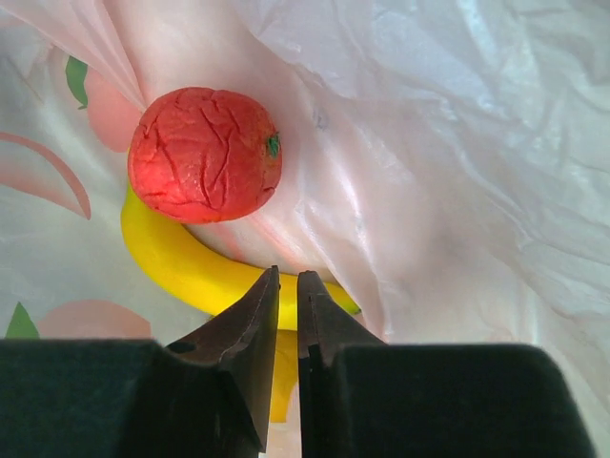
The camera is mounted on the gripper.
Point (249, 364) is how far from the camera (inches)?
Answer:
2.9 inches or so.
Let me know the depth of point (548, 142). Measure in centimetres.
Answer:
Approximately 16.2 centimetres.
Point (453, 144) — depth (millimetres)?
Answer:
Its depth is about 173 millimetres.
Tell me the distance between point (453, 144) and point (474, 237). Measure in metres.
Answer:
approx 0.050 metres
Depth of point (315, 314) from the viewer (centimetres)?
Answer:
Point (315, 314) sits about 9.7 centimetres away.
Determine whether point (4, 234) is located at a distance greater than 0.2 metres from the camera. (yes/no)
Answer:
yes
